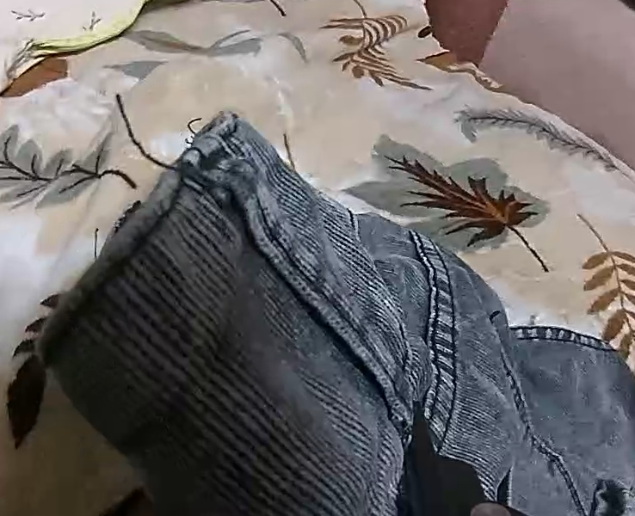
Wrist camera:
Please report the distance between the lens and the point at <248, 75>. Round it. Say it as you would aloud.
Thirteen inches

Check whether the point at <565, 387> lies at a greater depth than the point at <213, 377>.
Yes

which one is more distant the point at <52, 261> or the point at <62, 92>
The point at <62, 92>

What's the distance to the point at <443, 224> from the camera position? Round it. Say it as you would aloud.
Thirteen inches

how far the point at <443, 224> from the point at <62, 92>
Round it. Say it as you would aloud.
Eleven inches

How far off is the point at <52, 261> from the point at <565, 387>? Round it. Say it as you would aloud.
Ten inches

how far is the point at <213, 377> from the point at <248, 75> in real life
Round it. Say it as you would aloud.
Eleven inches

